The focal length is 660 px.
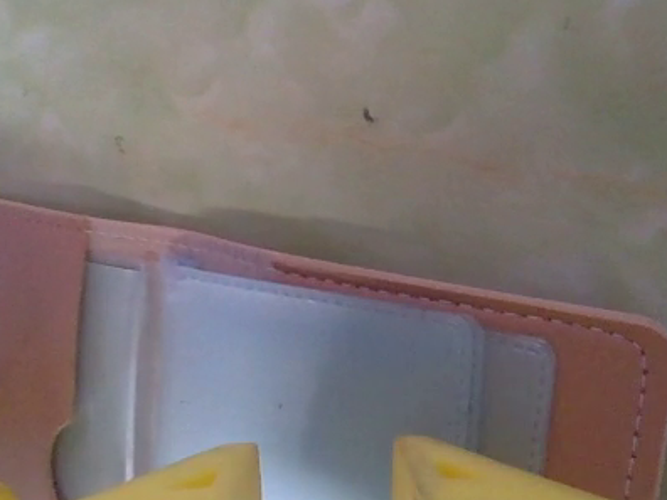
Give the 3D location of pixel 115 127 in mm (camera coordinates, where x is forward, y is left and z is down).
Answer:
(127, 43, -24)

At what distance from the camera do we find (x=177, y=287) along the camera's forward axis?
122 mm

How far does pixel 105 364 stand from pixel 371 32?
0.085 metres

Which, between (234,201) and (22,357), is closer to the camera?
(234,201)

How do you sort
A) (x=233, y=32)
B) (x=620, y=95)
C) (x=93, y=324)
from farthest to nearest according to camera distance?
(x=93, y=324) > (x=233, y=32) > (x=620, y=95)

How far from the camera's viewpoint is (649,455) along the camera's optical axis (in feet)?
0.306

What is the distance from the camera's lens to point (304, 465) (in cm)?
11.5

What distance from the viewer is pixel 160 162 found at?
12.3cm

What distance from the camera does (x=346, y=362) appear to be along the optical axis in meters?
0.110

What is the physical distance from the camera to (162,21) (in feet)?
0.388

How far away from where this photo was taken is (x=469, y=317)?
3.94 inches

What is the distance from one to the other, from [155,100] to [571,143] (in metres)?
0.075

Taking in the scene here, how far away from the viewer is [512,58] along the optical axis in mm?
93

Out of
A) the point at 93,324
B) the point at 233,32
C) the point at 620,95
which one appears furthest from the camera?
the point at 93,324

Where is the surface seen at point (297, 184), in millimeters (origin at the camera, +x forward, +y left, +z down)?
(111, 6, -11)

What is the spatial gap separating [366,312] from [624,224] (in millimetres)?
41

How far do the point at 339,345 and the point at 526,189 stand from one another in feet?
0.129

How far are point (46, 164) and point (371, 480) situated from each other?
3.61 inches

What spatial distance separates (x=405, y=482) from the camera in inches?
3.25

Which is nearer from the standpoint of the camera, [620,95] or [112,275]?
[620,95]

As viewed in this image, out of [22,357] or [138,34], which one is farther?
[22,357]

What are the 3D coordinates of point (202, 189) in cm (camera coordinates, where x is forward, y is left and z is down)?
(12.0, 2.4, -1.1)

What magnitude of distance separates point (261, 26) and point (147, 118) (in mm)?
30
